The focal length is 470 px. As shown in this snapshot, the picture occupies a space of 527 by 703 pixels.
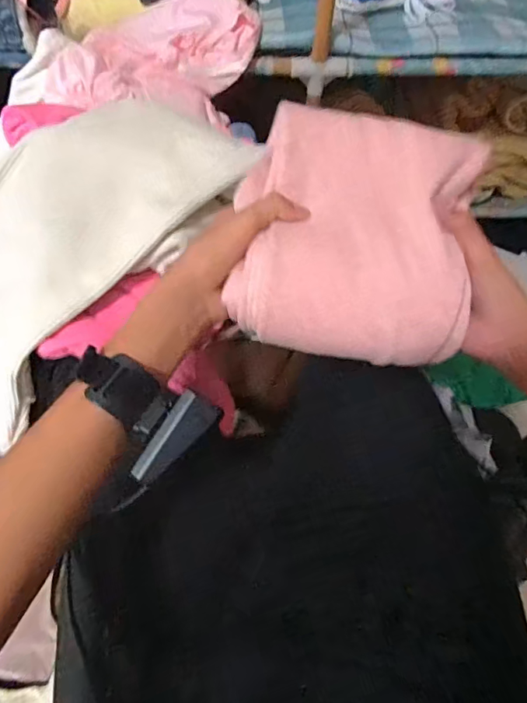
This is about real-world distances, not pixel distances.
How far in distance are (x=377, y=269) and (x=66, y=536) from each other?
26.3cm

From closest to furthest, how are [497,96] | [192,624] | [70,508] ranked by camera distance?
[70,508] → [192,624] → [497,96]

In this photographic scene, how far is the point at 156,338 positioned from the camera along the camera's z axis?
1.068 ft

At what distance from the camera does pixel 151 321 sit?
325 millimetres

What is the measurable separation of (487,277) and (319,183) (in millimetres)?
146

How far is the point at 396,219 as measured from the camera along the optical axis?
1.089 ft

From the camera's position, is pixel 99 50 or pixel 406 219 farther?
pixel 99 50

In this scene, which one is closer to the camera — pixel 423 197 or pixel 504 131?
pixel 423 197

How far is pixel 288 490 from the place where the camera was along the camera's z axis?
452 mm

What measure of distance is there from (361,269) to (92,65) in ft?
1.87

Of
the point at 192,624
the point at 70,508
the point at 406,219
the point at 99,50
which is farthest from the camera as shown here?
the point at 99,50

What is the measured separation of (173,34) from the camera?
0.68 m

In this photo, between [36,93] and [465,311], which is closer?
[465,311]

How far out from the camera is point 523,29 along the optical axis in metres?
0.75

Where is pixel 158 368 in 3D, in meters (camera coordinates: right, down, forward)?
(-0.072, 0.011, 0.324)

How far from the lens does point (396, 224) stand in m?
0.33

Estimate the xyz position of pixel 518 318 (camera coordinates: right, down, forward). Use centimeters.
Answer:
(19.1, -2.6, 34.4)

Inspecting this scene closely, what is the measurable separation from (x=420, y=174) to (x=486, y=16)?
0.71m

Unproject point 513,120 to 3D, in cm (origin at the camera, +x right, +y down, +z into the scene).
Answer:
(55.9, -51.7, 99.3)

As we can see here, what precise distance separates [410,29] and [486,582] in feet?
2.64

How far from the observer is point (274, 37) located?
69.4 centimetres

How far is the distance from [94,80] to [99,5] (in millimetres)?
158

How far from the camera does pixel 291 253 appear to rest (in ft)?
1.08
